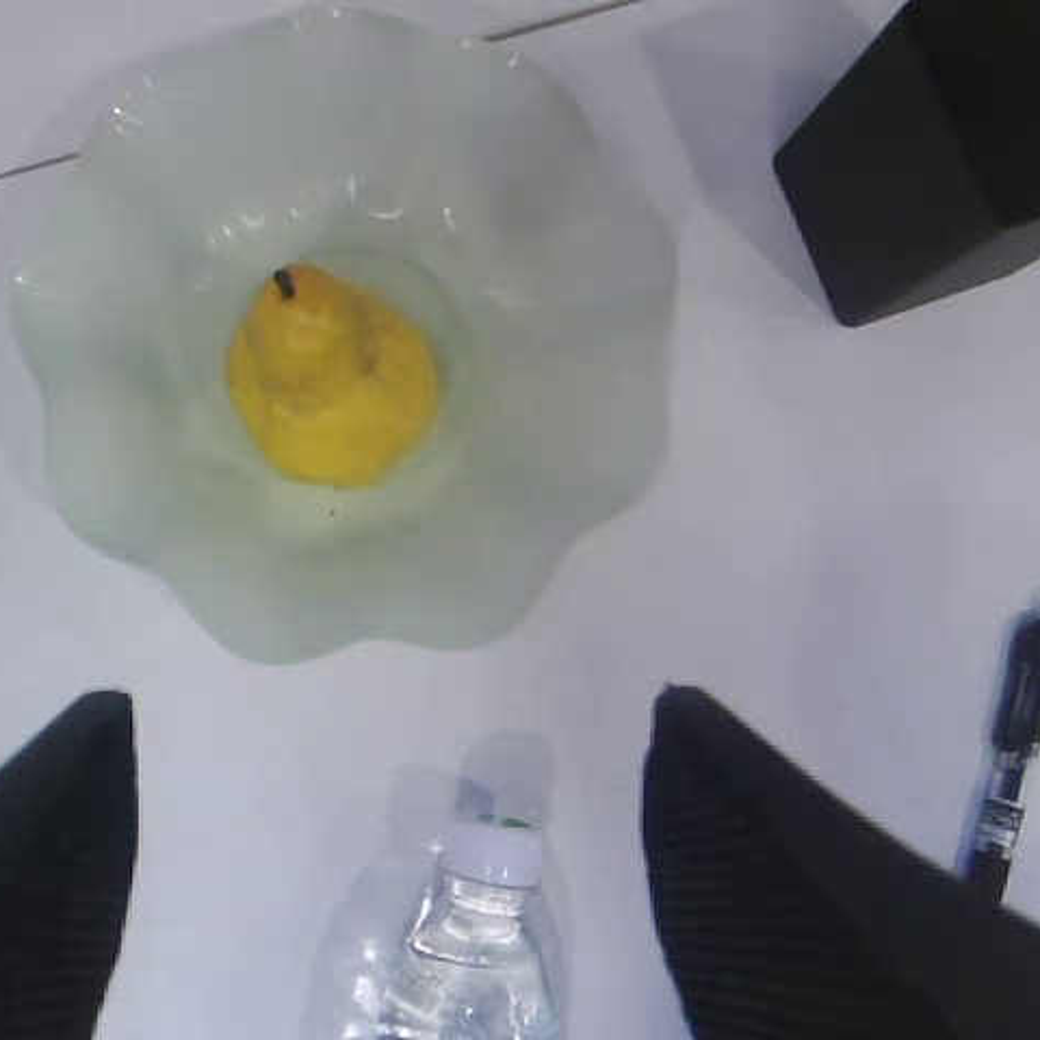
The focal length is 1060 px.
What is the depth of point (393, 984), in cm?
36.8
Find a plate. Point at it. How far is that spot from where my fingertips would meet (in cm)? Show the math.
Where the fingertips would meet: pixel (388, 766), depth ~ 12.0 cm
Plate: pixel (544, 434), depth ~ 37.5 cm
Forward = object depth - fingertip depth = 37.5 - 12.0 = 25.5 cm
Right of the fingertips ~ 6.0 cm
Down from the fingertips ~ -5.0 cm
Total distance = sqrt(forward**2 + right**2 + down**2) = sqrt(25.5**2 + 6.0**2 + (-5.0)**2) = 26.7 cm
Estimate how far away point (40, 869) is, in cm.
9.0
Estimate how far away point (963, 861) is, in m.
0.38
